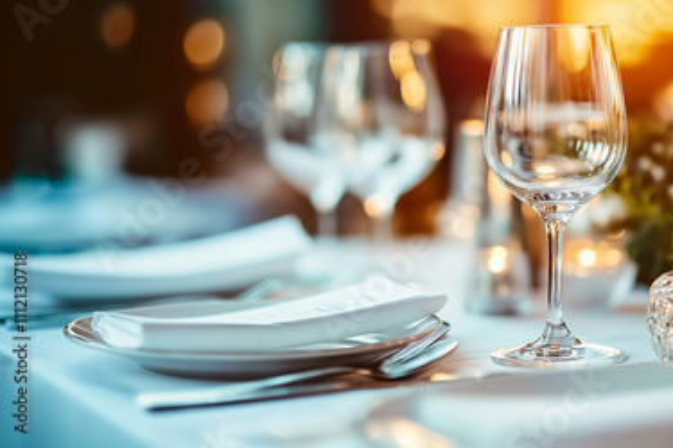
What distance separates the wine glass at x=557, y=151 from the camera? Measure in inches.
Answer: 40.1 in.
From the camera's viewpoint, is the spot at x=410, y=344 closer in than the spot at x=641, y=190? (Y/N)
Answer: Y.
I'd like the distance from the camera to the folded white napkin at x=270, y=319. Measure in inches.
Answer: 40.4 in.
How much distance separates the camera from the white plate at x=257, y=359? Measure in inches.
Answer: 37.5 in.
